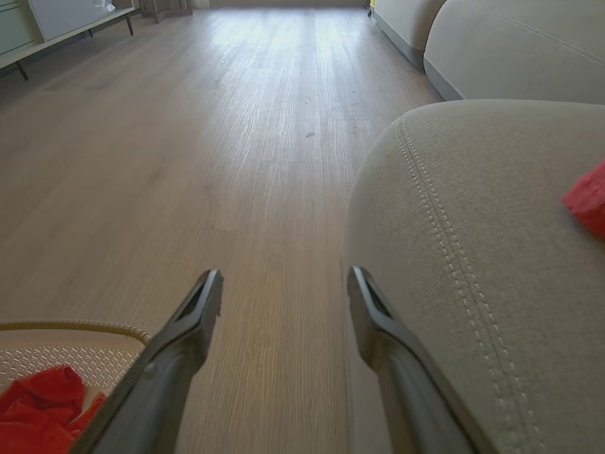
**Give the depth of the point at (481, 229) relative to the camera. Answer in inches.**
8.3 inches

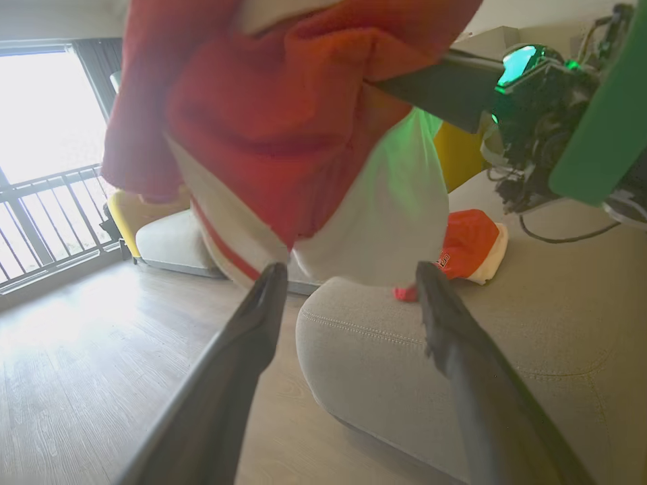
**Give the depth of the point at (397, 359) relative to the camera. Answer in inches.**
19.5 inches

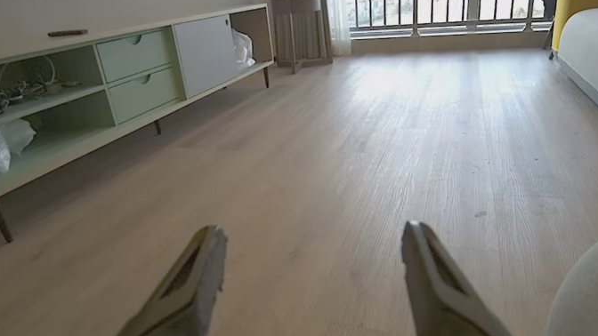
**Give the depth of the point at (176, 216) relative to the camera. Answer in inches.**
51.6 inches

